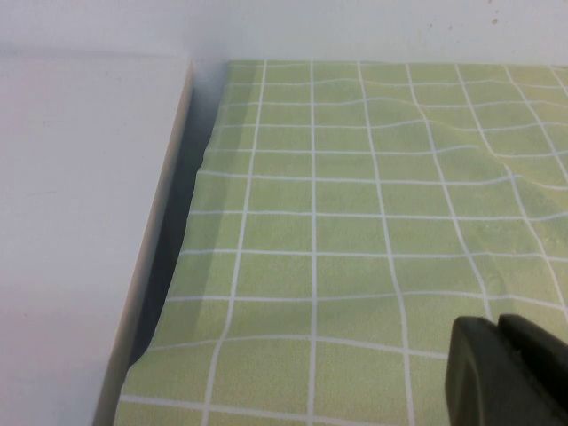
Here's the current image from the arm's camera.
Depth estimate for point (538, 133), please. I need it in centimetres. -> 47.7 centimetres
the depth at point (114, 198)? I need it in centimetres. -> 41.2 centimetres
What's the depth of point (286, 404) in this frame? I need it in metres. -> 0.270 metres
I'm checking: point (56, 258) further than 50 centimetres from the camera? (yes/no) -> No
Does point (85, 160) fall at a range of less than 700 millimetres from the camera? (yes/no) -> Yes
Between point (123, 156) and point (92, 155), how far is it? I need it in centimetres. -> 2.6 centimetres
